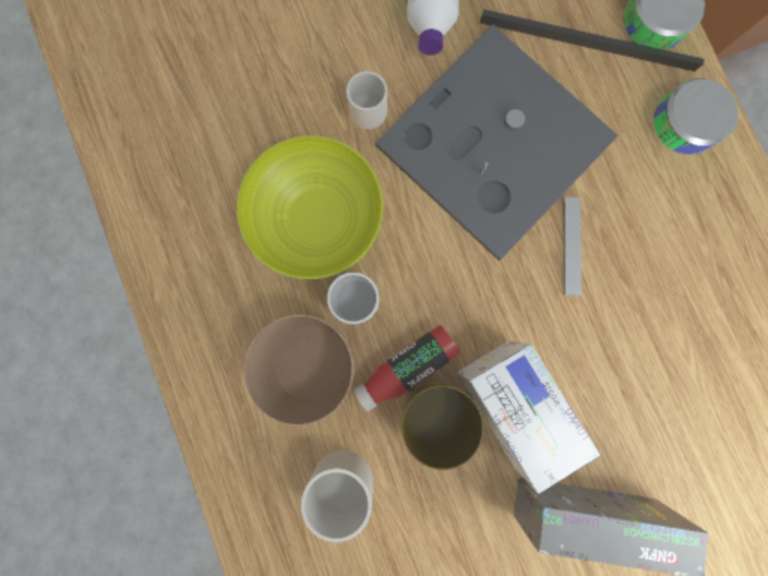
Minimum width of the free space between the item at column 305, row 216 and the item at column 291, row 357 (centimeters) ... 4.1 centimeters
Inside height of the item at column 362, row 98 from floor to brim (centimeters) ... 4.2 centimeters
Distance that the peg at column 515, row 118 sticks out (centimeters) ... 0.9 centimeters
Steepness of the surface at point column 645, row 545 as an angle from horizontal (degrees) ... 0°
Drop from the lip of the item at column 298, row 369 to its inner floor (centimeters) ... 7.0 centimeters
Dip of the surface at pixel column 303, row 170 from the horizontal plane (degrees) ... 33°
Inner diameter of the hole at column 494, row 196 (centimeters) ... 4.2 centimeters
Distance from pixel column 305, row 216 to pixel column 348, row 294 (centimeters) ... 11.3 centimeters
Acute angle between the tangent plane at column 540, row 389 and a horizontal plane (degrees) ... 0°
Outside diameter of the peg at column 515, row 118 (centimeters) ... 2.3 centimeters
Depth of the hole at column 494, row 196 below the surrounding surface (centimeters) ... 0.9 centimeters
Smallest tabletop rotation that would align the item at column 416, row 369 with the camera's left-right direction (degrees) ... 34°
